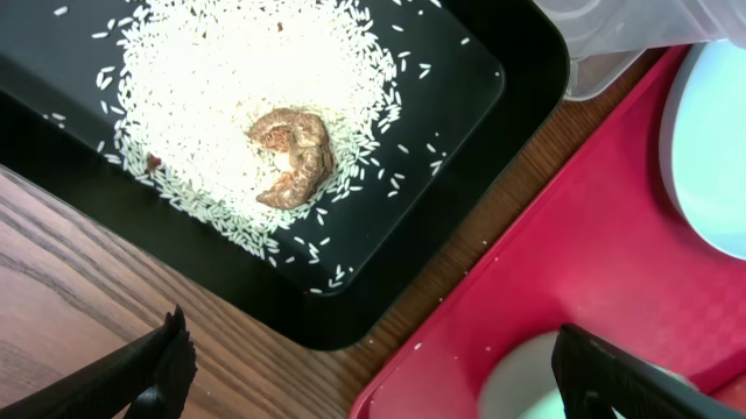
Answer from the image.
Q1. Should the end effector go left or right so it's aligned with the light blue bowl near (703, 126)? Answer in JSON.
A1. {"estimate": "right"}

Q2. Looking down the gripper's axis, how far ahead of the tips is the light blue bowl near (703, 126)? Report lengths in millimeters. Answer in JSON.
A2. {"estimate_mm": 157}

